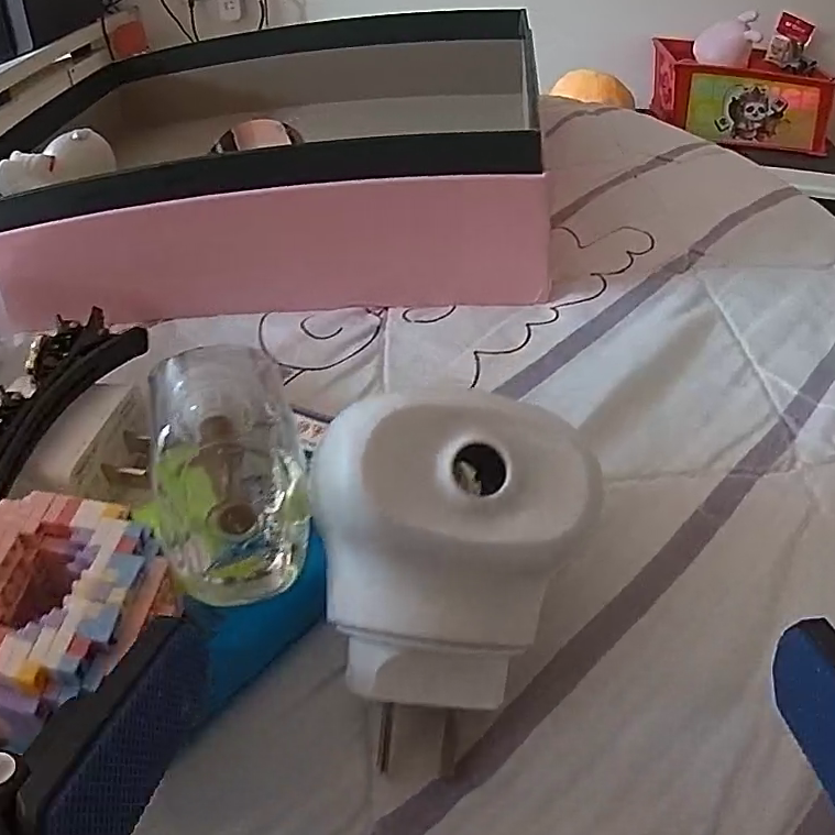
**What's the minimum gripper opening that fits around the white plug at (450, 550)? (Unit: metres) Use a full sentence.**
For the white plug at (450, 550), the width is 0.038 metres.

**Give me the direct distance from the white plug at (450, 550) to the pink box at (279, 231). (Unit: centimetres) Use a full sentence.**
From the white plug at (450, 550) to the pink box at (279, 231) it is 14.5 centimetres.

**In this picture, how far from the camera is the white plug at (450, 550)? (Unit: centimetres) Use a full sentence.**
Looking through the camera, the white plug at (450, 550) is about 9.7 centimetres away.

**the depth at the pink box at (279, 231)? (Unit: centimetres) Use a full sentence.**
The camera sees the pink box at (279, 231) at a depth of 20.2 centimetres.

